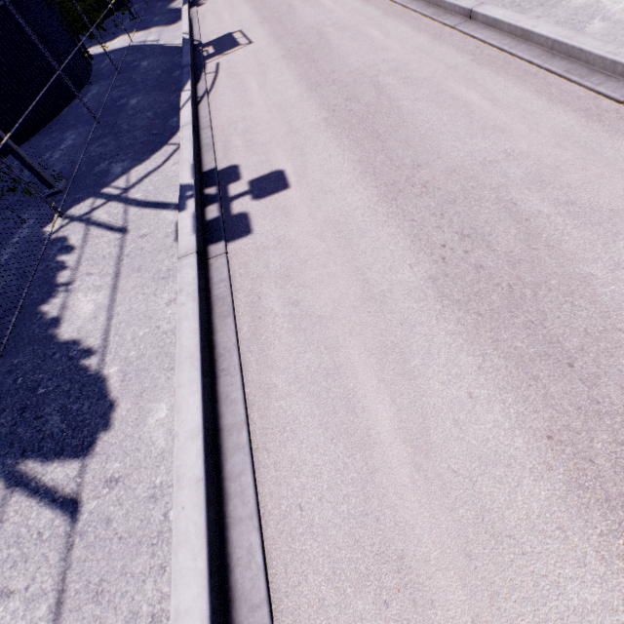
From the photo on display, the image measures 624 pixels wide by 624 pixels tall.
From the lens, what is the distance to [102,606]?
303 centimetres

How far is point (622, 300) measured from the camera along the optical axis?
3193 mm

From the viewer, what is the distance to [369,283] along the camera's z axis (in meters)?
4.12

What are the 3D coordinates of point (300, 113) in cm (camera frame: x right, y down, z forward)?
(-26, -466, 733)

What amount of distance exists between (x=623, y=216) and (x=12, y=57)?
57.7ft

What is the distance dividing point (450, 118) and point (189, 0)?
2359cm

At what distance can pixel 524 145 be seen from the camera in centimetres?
482

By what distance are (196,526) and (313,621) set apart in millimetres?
1207

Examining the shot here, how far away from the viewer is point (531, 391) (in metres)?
2.95

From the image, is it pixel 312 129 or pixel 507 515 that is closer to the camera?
pixel 507 515

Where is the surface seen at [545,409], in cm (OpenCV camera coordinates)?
(212, 89, 284)

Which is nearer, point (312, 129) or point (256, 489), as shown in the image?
point (256, 489)

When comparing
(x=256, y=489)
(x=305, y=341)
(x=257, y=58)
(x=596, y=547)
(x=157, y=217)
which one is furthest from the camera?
(x=257, y=58)

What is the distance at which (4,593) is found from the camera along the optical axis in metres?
3.19

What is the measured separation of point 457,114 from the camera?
5.72m

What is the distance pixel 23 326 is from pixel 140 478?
373 cm

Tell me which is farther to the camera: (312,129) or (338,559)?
(312,129)

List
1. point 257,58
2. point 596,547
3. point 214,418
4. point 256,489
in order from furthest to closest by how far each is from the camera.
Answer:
point 257,58 > point 214,418 > point 256,489 > point 596,547

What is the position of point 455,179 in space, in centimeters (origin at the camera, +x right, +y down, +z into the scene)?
(221, -203, 479)

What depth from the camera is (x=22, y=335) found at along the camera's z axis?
203 inches

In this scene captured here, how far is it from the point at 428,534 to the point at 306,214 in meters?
4.51

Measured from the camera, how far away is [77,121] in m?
11.1

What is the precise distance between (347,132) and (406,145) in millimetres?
1401
